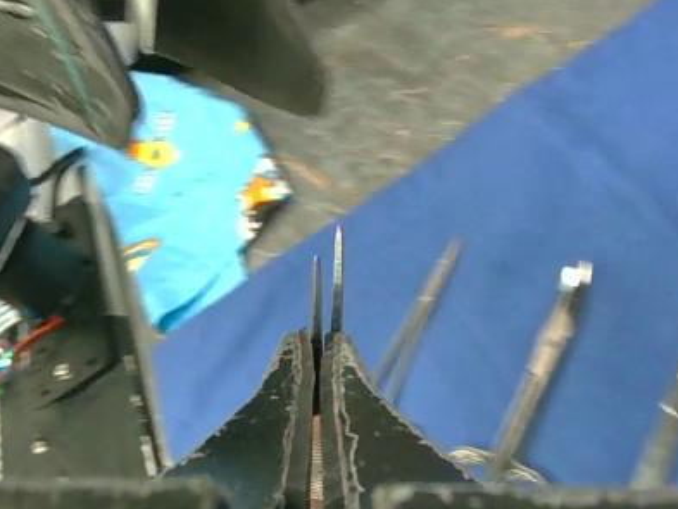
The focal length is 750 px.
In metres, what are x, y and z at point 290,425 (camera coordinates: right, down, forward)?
(-0.006, 0.022, 0.095)

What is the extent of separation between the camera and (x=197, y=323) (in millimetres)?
479

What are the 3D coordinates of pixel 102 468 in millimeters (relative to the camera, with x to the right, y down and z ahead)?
(-146, 132, 454)

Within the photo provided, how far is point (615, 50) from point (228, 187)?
27.4cm

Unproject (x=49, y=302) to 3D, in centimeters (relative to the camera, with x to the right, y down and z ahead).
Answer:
(-21.1, 3.5, 53.8)

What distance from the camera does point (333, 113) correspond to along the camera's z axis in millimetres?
551

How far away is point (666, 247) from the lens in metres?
0.363

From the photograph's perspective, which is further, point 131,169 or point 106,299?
point 131,169

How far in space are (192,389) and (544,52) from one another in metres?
0.309

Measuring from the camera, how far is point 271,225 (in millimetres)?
514

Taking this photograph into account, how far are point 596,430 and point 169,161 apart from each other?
39.1 cm

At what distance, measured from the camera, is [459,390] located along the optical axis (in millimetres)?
371

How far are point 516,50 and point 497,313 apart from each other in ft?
0.671

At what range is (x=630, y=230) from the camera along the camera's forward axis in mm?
378

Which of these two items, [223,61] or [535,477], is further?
[535,477]

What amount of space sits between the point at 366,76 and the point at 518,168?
0.564 feet

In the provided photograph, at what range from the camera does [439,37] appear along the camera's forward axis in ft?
1.788

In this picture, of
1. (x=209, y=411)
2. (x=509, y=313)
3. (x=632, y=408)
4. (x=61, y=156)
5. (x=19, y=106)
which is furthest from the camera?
(x=61, y=156)

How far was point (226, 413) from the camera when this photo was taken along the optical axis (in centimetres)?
42.8

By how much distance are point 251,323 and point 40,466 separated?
6.70 inches

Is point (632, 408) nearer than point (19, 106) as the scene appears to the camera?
No

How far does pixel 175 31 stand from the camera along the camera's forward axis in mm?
238

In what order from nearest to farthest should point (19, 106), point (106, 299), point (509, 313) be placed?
point (19, 106)
point (509, 313)
point (106, 299)
